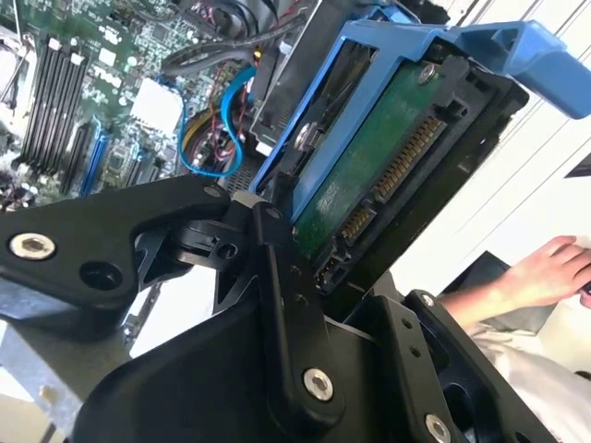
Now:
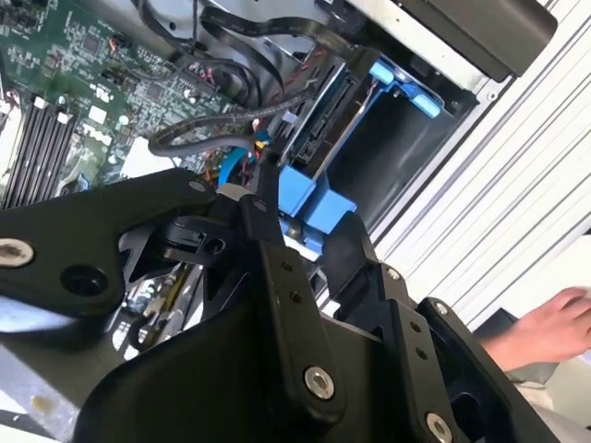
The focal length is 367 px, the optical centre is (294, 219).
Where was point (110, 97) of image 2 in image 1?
[118, 39]
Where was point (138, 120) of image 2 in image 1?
[146, 62]
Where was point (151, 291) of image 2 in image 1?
hidden
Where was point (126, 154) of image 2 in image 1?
[134, 96]
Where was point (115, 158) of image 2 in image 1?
[125, 100]
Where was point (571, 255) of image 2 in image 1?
[561, 201]
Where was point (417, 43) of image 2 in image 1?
out of view
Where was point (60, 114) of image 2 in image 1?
[73, 55]
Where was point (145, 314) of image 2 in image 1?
hidden
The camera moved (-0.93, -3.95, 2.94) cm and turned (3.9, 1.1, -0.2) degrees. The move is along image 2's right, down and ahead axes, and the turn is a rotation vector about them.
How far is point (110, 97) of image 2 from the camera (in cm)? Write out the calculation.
Match in image 1: (118, 39)
Lens distortion: small
With the camera's turn undone = (118, 39) rotated by (-3.9, -1.1, 0.2) degrees = (115, 67)
Disparity in y = 67 − 97 = -30 px
Pixels from centre = 67 − 219 = -152 px
Depth = (focal length × move down − pixels from centre × move ahead) / disparity = (367 × (-3.95) − (-152) × 2.94) / (-30) = (-1449.65 − (-446.88)) / (-30) = -1002.77 / (-30) = 33.4 cm
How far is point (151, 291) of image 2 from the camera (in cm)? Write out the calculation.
Match in image 1: hidden, so can't triangulate
Depth ≈ 41.1 cm
